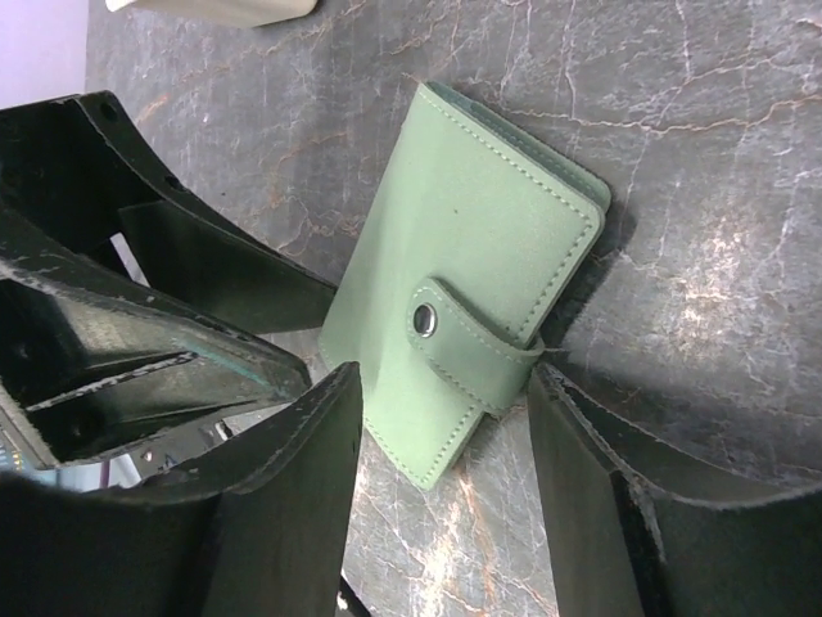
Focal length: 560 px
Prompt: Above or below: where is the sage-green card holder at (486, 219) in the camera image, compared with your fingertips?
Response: Above.

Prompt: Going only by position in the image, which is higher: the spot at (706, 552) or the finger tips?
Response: The finger tips.

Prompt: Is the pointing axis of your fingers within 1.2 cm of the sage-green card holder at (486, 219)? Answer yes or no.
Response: no

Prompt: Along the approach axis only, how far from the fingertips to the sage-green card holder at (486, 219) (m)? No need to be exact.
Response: 0.03 m forward.

